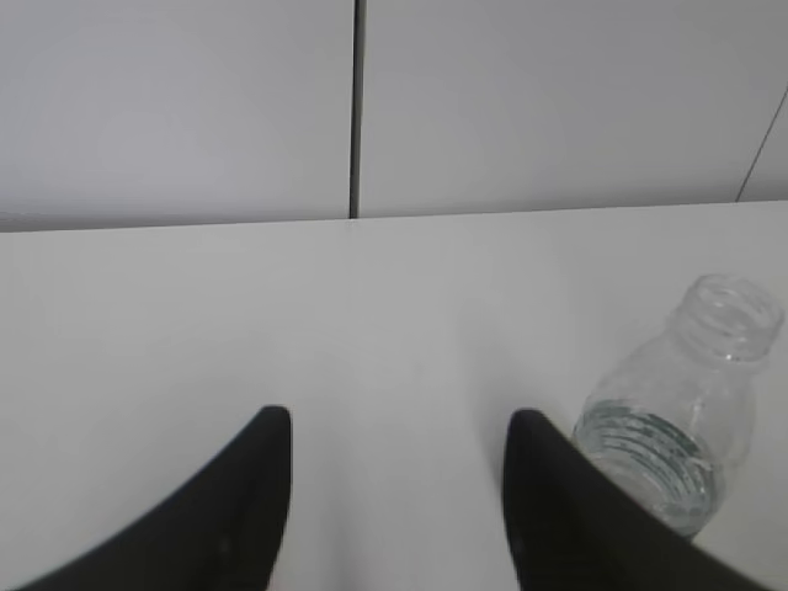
To line the gripper up with the bottle at 671,413, it needs to move 95mm to the right.
